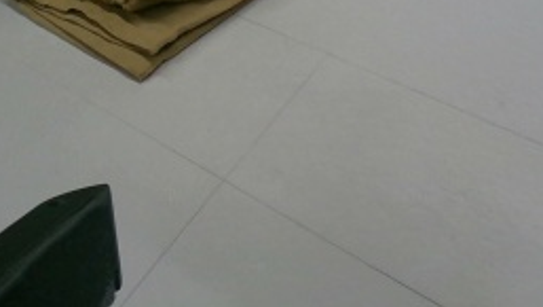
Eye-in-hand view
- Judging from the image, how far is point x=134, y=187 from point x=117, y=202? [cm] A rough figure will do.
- 1 cm
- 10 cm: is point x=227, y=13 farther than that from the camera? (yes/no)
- Yes
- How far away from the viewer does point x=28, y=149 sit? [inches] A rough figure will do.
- 9 in
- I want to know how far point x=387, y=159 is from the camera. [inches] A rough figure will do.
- 8 in
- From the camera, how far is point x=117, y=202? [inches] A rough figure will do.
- 9 in
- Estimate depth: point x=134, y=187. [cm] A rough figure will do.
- 22 cm
